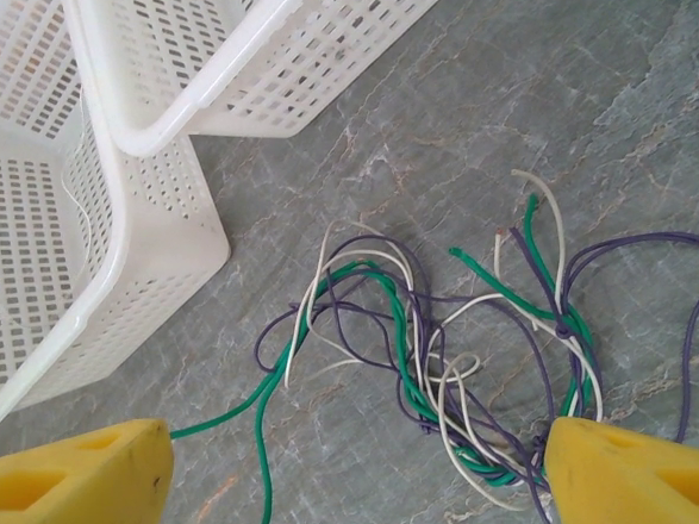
How much distance separates the camera from the spot at pixel (160, 374)? Reply in plain English.
Its depth is about 37.2 cm.
Estimate the distance between the camera and the spot at pixel (443, 19). Reply in plain English.
It's 25.4 cm away.
Camera-to-spot at pixel (224, 453) range? Reply in plain English.
31.8 cm, roughly.
I need to know: is the spot at pixel (566, 131) nearer the camera than the spot at pixel (73, 222) is? Return a boolean.
true
How far off is the spot at pixel (520, 199) from whoever took this picture? Reply in plain English.
It's about 21.9 cm away.
Is the separation between the spot at pixel (475, 6) and the camera under 40 cm? Return a boolean.
true
What's the 3D distance the spot at pixel (224, 453) to the spot at pixel (73, 222)? Reply in plain English.
About 30.2 cm apart.
